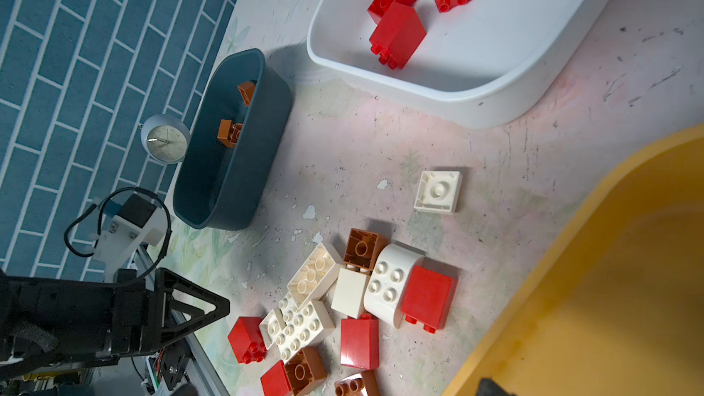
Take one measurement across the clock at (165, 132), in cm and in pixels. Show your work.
Real size: about 9.1 cm
Edge pixels: (155, 160), (172, 116)
Size in the image = sqrt((172 - 155)^2 + (160 - 116)^2) = 47 px
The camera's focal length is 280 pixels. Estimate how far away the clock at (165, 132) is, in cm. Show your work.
Distance = focal length * real size / size in the image = 280 * 9.1 / 47 = 54.2 cm
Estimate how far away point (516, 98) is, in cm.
18.6
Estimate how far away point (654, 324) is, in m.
0.151
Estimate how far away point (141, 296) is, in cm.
22.8
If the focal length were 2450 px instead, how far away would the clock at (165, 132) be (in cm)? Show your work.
Distance = focal length * real size / size in the image = 2450 * 9.1 / 47 = 474.4 cm
